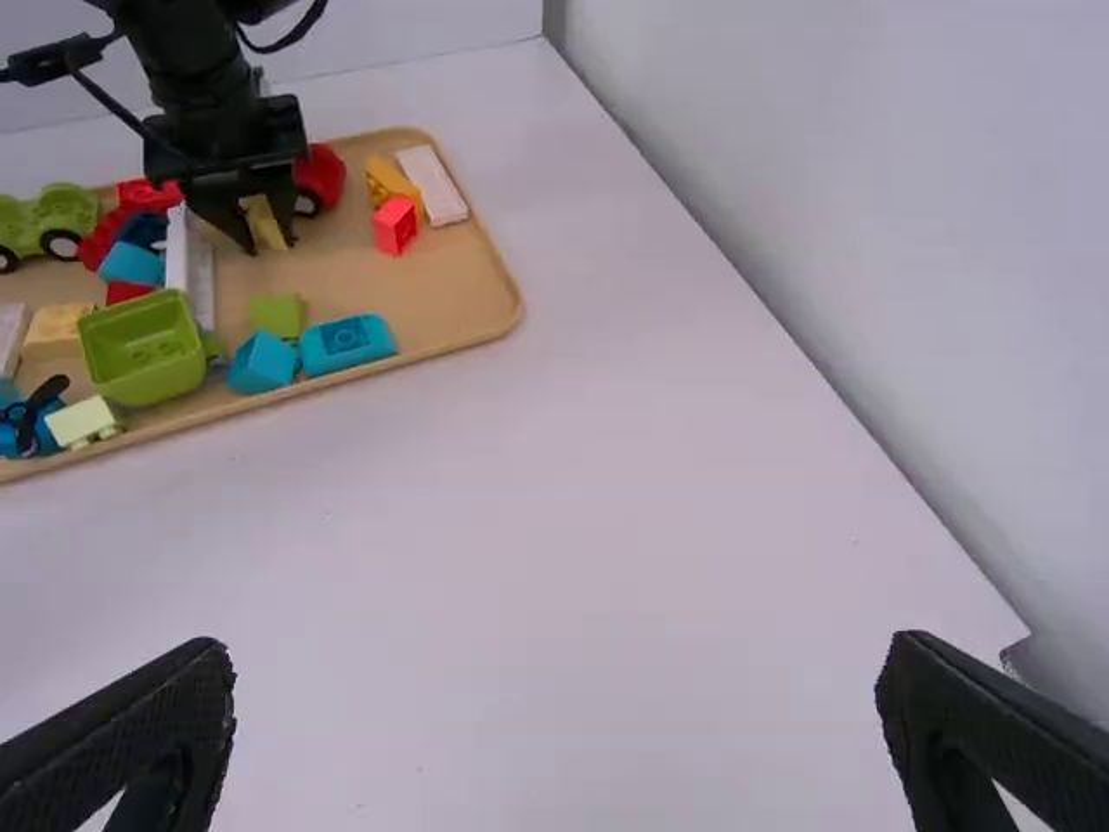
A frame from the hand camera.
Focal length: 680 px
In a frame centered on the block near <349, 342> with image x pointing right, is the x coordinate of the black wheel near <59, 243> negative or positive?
negative
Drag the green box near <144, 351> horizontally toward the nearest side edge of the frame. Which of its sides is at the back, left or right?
right
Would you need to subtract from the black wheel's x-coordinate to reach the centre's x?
no
